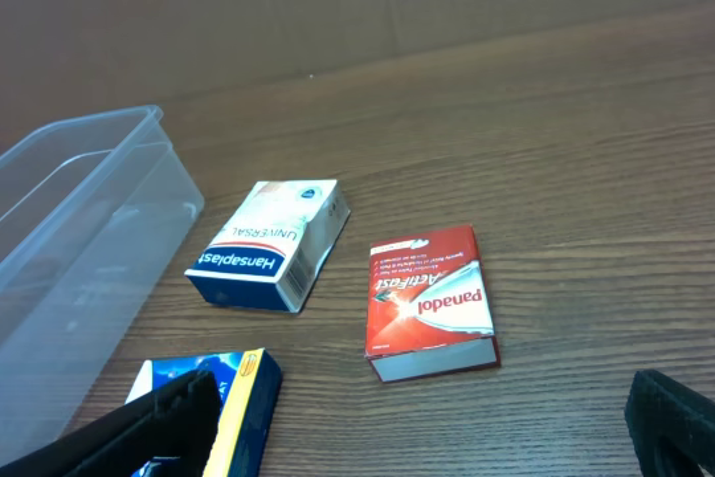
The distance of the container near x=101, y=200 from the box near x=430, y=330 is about 25 cm.
